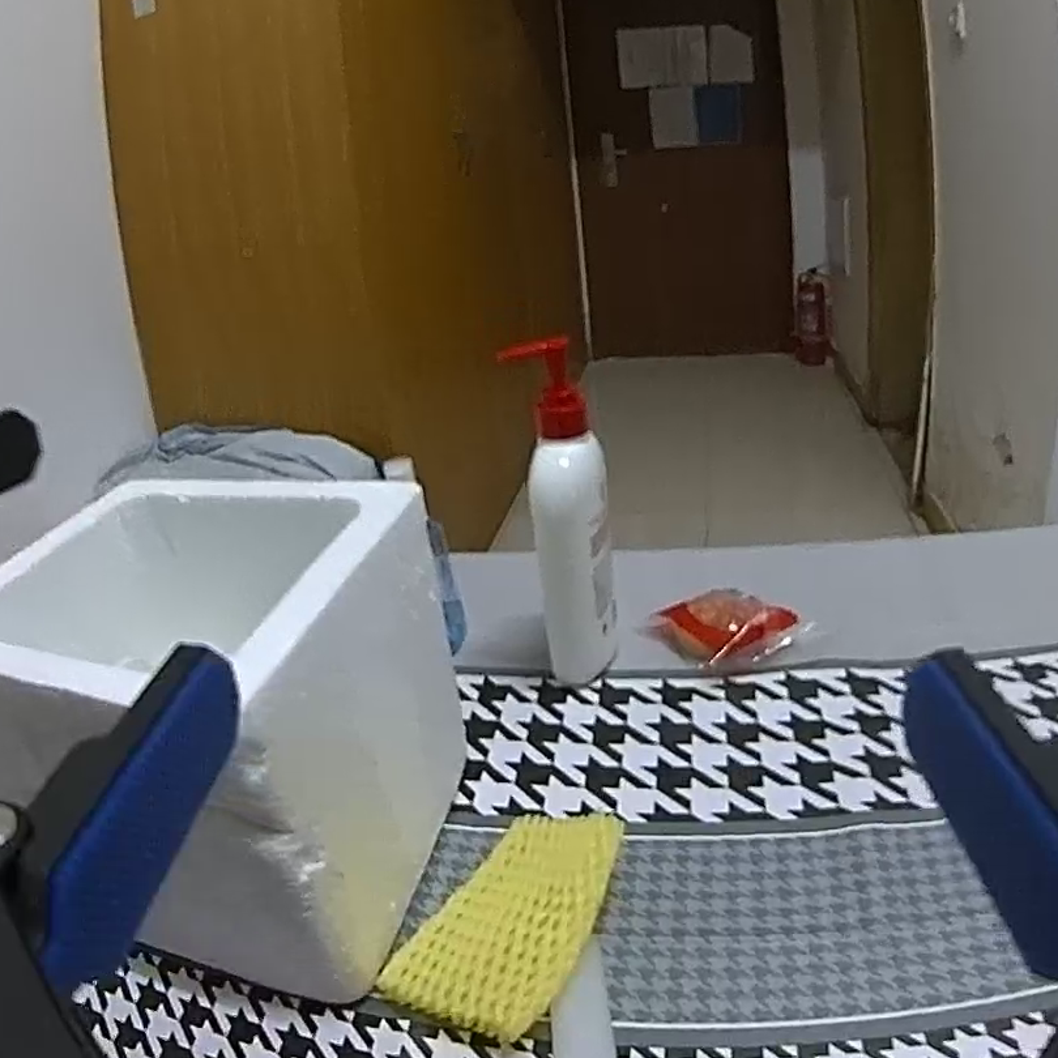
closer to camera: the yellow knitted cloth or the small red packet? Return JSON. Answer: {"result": "yellow knitted cloth"}
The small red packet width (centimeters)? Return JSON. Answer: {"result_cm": 6.9}
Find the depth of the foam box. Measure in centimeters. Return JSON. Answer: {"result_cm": 22.1}
